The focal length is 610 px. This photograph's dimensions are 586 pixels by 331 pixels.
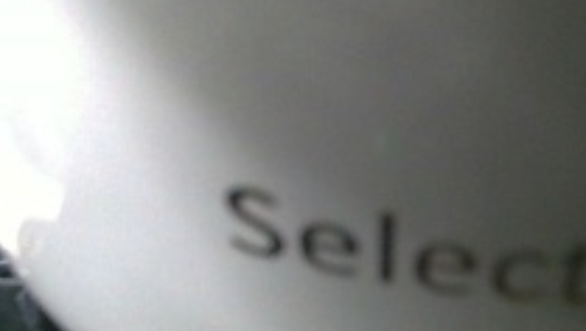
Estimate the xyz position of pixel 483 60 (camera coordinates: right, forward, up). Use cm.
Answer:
(1.3, 3.9, 0.7)

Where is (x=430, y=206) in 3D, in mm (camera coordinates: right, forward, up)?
(10, 44, -3)

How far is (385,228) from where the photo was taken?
4.6cm

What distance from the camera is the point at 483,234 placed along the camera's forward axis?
0.044m

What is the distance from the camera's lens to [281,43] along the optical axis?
0.042 meters

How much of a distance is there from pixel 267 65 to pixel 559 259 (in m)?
0.026

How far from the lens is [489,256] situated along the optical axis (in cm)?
4.5

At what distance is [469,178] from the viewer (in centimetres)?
4.2

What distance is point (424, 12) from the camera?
0.038 metres

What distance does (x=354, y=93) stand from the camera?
42mm

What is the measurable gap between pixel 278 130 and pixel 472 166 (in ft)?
0.046

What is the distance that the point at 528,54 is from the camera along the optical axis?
3.8 centimetres

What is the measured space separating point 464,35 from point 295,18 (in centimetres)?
1.1

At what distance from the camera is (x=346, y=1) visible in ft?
0.129

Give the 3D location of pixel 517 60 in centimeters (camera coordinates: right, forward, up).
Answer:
(1.5, 3.8, 0.7)

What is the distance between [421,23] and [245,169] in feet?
0.057
